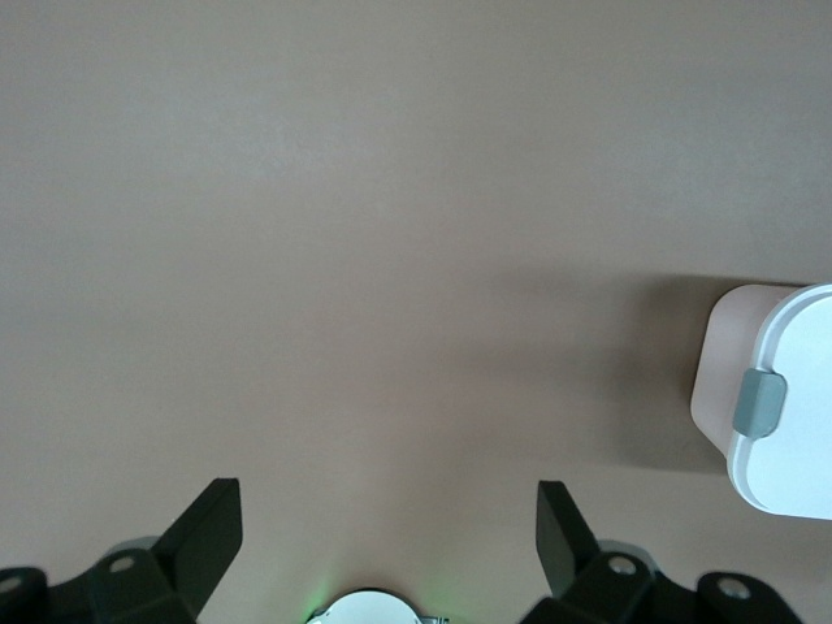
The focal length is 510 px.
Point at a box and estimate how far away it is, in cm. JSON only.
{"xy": [780, 404], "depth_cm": 46.9}
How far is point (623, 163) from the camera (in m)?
0.57
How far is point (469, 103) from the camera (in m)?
0.56
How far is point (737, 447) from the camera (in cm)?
49.0
